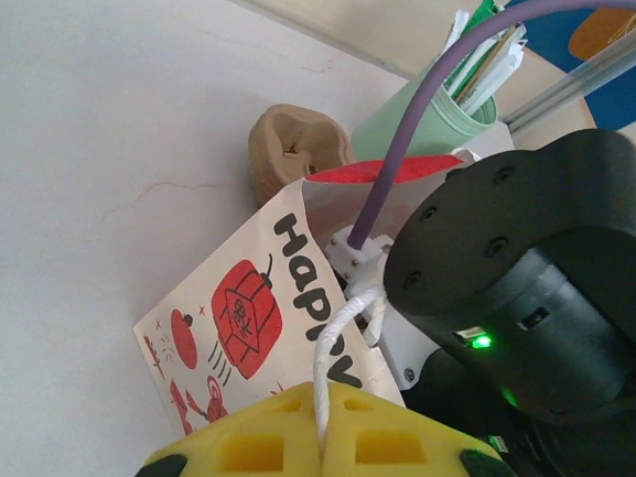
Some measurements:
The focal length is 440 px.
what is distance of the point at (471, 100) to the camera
About 21.1 in.

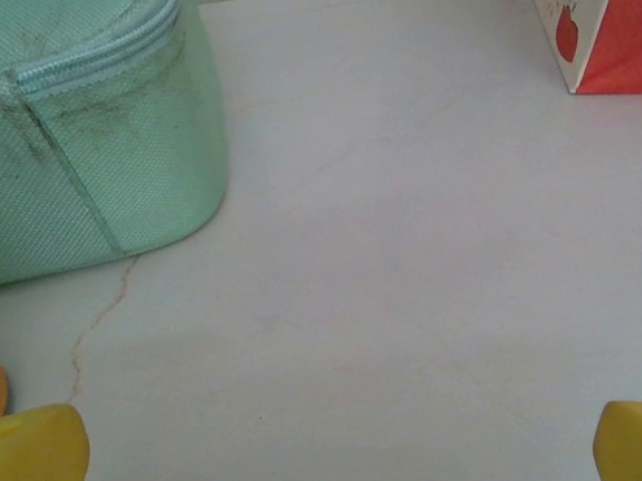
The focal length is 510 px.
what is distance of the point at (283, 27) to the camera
About 13.4 in.

